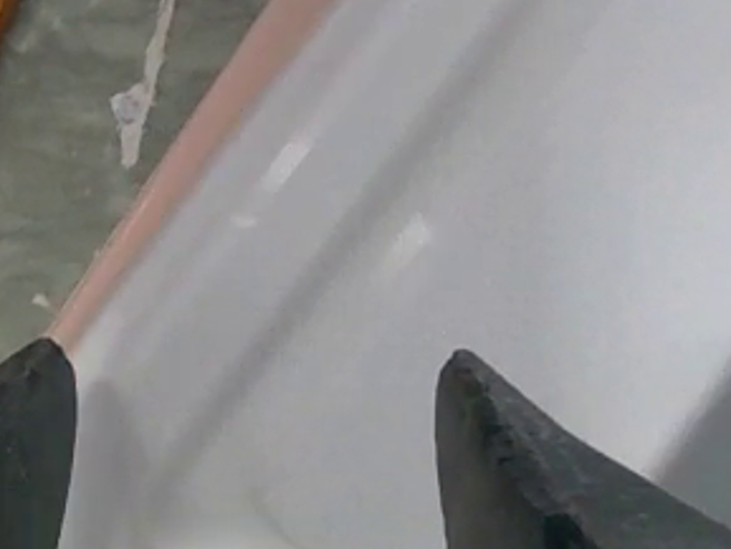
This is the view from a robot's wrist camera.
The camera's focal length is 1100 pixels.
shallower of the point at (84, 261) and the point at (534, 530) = The point at (534, 530).
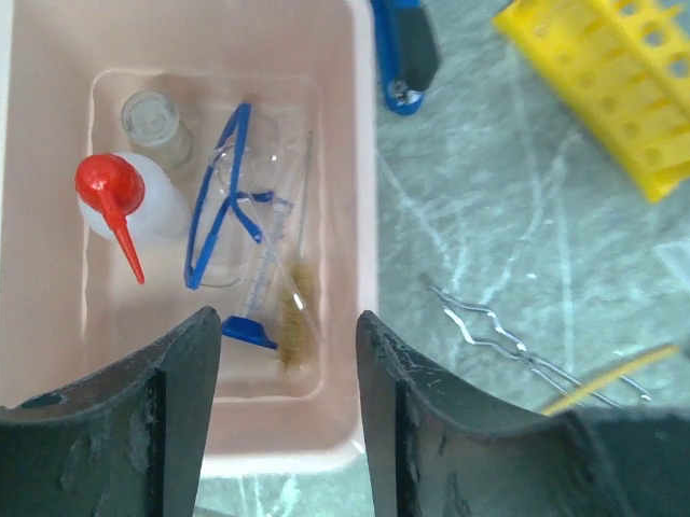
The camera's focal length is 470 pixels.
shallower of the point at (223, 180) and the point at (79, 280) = The point at (79, 280).
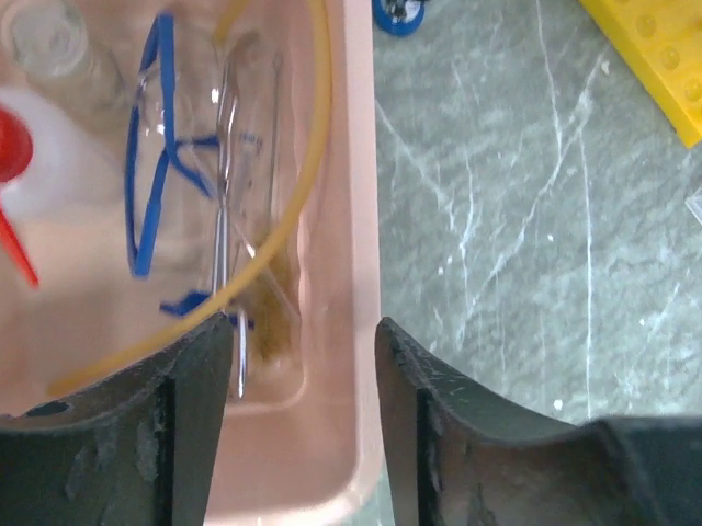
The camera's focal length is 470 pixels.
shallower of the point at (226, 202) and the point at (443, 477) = The point at (443, 477).
